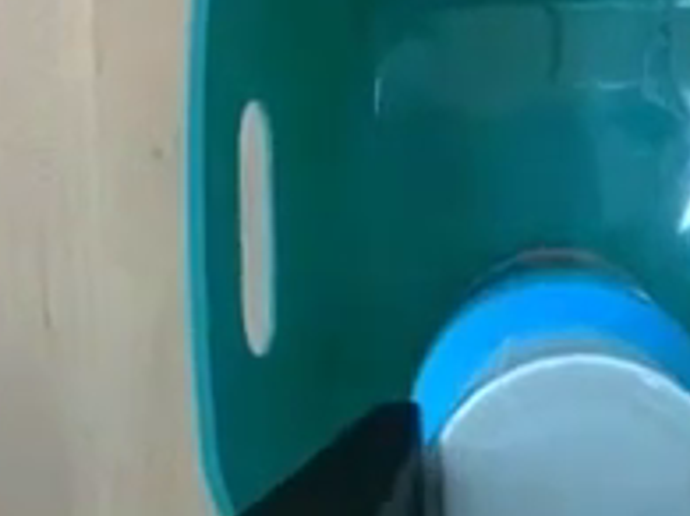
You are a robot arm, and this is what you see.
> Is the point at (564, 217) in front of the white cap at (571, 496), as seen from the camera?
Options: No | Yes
No
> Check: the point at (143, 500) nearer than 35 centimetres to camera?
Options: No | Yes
Yes
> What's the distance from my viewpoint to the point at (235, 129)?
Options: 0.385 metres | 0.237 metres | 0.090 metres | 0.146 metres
0.146 metres
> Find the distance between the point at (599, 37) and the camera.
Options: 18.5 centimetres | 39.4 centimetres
18.5 centimetres
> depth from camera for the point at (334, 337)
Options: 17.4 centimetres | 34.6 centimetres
17.4 centimetres
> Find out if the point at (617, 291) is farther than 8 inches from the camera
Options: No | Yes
No
